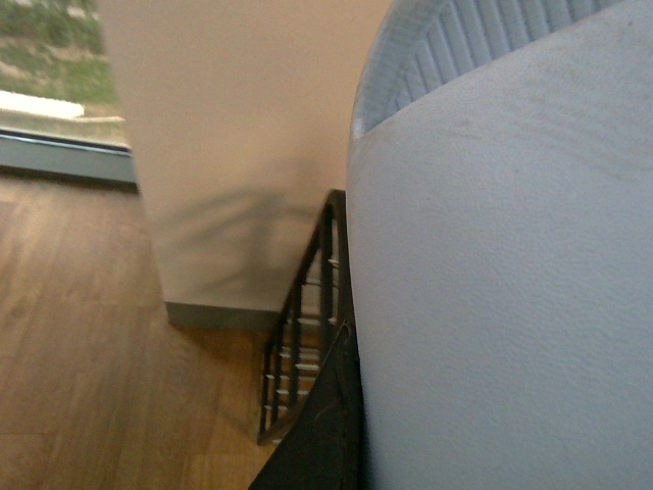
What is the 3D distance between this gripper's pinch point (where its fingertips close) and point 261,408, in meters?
0.67

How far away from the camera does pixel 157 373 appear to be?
28.06 inches

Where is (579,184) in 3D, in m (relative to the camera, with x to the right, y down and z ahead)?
(0.038, -0.010, 0.061)

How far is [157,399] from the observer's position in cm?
69.0

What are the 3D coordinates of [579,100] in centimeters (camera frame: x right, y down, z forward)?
(4.0, -2.4, 6.3)

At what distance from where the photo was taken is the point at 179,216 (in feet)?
1.49

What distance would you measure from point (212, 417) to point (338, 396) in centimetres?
70.6

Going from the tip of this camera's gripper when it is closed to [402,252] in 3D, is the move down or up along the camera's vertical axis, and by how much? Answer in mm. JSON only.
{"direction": "up", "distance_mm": 21}

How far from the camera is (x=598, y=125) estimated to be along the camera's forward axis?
62mm

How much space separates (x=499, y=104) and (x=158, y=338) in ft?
2.56

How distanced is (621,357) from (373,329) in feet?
0.12

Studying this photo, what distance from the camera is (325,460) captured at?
2.31 inches

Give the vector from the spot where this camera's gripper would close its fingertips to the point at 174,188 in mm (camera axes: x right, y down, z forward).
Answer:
(-161, -84, 306)

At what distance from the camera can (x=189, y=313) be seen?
0.70m

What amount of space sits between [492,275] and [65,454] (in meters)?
0.77

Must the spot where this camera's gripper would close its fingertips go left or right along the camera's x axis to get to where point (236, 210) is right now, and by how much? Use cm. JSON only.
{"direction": "left", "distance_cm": 10.6}

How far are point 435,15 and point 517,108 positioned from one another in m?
0.03

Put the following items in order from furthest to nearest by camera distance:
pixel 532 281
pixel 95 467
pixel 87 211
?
1. pixel 87 211
2. pixel 95 467
3. pixel 532 281

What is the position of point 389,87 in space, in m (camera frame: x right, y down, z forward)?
(0.013, -0.035, 0.086)

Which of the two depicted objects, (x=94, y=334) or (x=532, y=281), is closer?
(x=532, y=281)

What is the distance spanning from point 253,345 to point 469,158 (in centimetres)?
75.7

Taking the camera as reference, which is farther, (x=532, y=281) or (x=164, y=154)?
(x=164, y=154)

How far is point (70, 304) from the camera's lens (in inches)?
29.29

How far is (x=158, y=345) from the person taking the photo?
2.423 ft

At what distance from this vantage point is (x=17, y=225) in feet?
2.63

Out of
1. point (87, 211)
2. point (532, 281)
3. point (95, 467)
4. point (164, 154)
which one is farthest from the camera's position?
point (87, 211)
